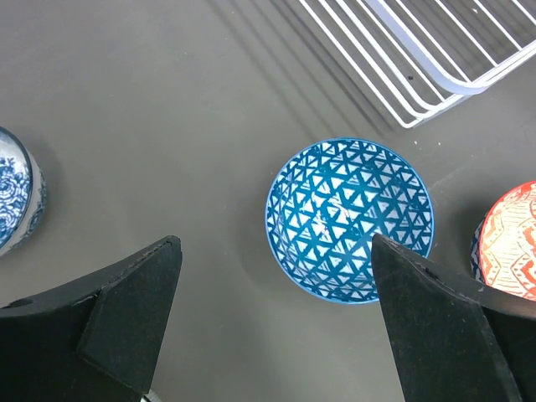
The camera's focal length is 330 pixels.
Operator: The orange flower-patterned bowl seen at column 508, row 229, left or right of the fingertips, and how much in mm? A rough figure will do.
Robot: right by 192 mm
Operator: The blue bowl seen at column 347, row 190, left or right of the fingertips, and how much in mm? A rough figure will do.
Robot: right by 61 mm
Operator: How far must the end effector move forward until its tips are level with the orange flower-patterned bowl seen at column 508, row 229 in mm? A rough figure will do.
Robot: 73 mm
